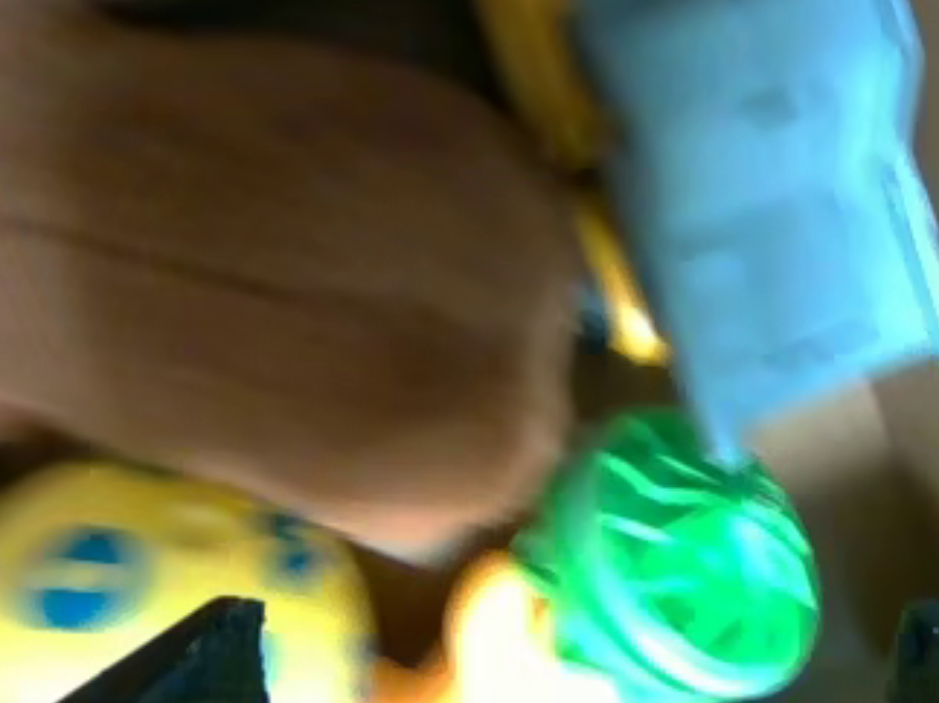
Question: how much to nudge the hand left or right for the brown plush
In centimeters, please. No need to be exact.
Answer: Roughly 5 centimeters left for the brown plush.

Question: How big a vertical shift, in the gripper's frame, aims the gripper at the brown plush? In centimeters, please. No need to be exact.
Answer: The brown plush is 2 centimeters up.

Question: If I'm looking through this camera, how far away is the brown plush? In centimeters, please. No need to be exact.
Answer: Roughly 14 centimeters.

